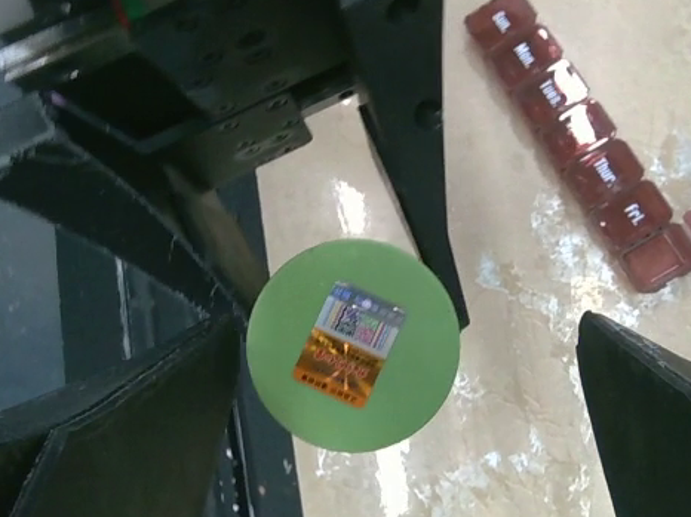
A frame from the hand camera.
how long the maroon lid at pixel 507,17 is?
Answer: 3.9cm
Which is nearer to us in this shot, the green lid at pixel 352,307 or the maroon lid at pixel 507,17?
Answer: the green lid
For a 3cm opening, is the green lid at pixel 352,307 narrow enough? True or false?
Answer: false
